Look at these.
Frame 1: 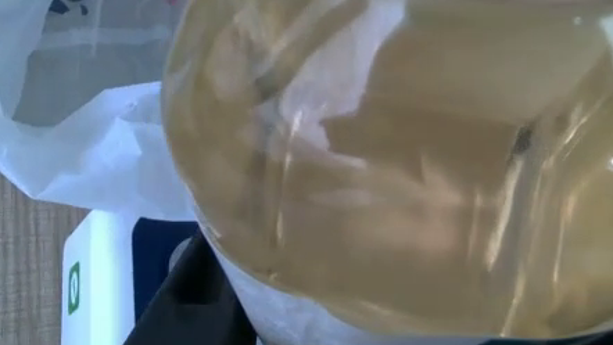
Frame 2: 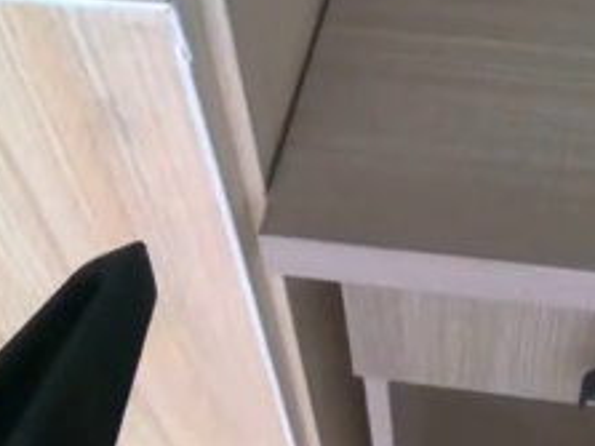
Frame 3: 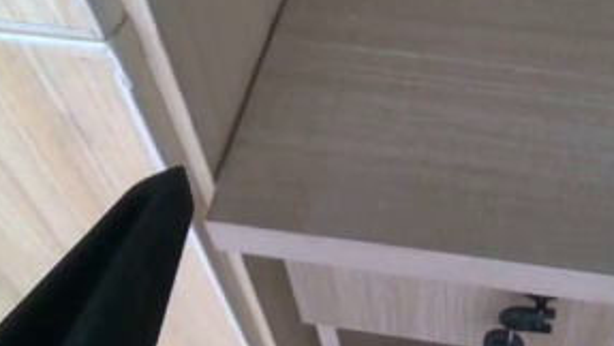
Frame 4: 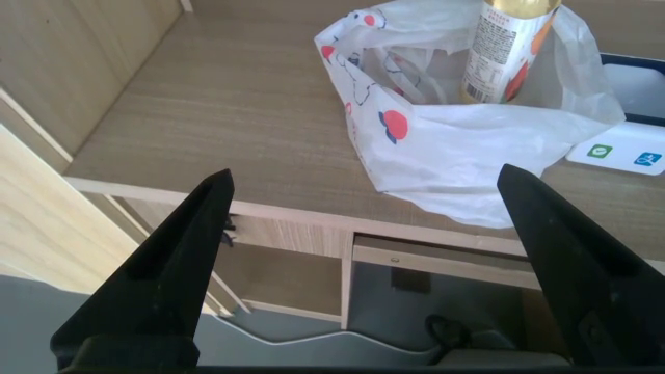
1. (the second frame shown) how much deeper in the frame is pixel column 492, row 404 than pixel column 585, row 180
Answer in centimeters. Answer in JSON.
{"result_cm": 55.6}
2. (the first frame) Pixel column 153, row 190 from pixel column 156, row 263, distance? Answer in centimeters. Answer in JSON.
{"result_cm": 3.2}
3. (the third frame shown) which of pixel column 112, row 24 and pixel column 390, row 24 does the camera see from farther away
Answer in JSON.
{"result": "pixel column 390, row 24"}
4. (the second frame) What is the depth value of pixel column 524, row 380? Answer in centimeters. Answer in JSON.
{"result_cm": 45.9}
